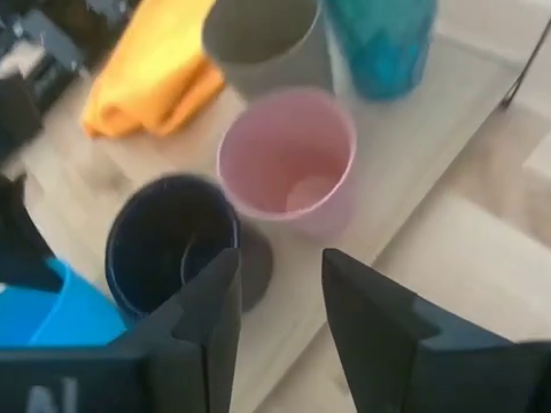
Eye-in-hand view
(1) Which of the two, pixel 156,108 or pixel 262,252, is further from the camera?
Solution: pixel 156,108
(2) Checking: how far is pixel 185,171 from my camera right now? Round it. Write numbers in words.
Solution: forty-two centimetres
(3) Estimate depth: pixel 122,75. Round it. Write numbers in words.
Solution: forty-six centimetres
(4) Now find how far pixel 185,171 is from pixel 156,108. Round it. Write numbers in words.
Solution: eight centimetres
